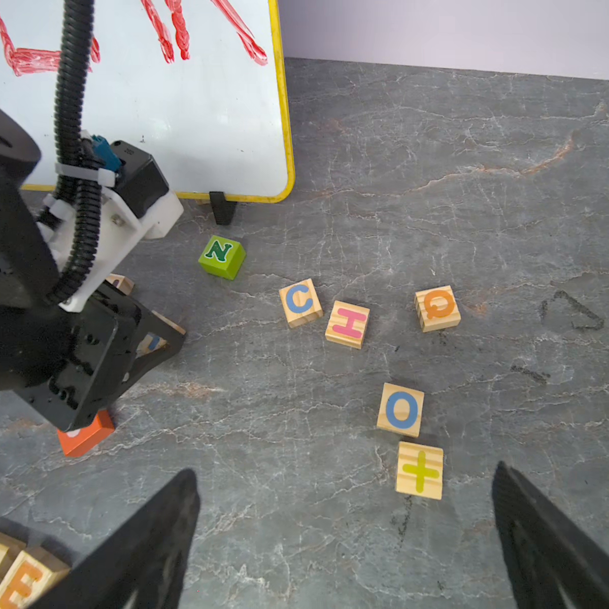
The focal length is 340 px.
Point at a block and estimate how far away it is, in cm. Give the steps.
Pixel: (420, 460)
Edges: (397, 468), (442, 472)
Apparent size = √((442 - 397)² + (472 - 468)²) = 45 px
Physical size ≈ 3.0 cm
Depth = focal length · physical size / apparent size = 340 · 3.0 / 45 = 22.7 cm
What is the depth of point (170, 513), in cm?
8.5
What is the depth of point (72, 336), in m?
0.19
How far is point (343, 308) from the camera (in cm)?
28.2
